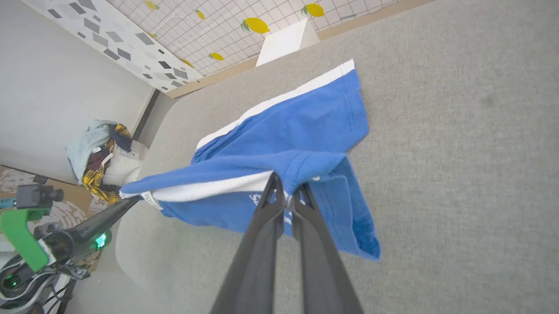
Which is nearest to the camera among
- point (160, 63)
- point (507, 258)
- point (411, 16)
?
point (507, 258)

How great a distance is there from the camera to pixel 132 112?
72.64 inches

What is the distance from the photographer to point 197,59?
3.978 feet

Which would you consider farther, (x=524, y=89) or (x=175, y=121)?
(x=175, y=121)

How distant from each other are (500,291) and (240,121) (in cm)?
34.5

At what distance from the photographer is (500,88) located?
19.0 centimetres

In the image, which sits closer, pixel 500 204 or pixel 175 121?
pixel 500 204

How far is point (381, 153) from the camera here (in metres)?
0.227

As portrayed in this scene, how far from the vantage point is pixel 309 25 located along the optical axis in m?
0.837

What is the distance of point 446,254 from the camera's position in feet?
0.554

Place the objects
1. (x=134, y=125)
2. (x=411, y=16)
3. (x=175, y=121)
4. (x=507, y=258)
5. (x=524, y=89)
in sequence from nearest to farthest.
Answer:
(x=507, y=258)
(x=524, y=89)
(x=411, y=16)
(x=175, y=121)
(x=134, y=125)

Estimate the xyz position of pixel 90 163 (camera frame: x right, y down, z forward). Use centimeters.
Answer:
(-116.7, 5.1, 129.2)

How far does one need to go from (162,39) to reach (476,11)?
129.3 cm

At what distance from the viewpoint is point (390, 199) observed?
0.206 m

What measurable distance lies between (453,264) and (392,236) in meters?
0.046

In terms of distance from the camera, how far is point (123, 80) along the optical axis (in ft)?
5.825

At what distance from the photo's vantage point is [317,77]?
33.3cm

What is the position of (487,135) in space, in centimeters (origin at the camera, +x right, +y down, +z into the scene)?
(17.8, -1.7, 18.1)

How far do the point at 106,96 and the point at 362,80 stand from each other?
207.4cm

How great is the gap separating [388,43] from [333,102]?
112 millimetres

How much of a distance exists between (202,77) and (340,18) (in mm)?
925

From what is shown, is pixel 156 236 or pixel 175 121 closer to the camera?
pixel 156 236

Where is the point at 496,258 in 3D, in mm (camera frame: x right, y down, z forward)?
(158, 76, 152)
